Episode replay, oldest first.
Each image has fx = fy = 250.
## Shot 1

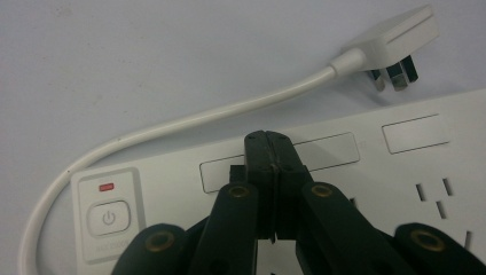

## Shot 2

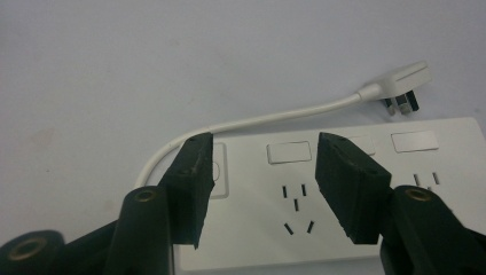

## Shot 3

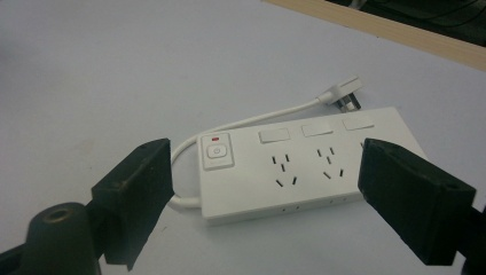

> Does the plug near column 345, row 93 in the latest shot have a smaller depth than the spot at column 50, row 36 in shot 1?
no
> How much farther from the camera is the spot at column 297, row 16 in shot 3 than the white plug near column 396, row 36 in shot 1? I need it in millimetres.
294
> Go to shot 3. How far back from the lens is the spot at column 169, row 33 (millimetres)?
389
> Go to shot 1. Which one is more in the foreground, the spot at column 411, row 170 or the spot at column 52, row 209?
spot at column 411, row 170
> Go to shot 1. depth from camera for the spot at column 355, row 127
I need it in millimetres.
116
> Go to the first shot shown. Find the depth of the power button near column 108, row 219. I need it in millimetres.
112
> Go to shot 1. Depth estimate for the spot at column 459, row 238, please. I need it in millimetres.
106
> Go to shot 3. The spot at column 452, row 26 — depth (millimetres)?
1266
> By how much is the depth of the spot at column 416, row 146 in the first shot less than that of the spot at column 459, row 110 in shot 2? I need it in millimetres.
90
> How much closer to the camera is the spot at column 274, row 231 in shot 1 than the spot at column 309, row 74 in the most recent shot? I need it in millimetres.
250
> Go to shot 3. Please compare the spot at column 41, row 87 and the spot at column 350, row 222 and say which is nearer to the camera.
spot at column 350, row 222
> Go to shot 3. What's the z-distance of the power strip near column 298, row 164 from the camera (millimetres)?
230
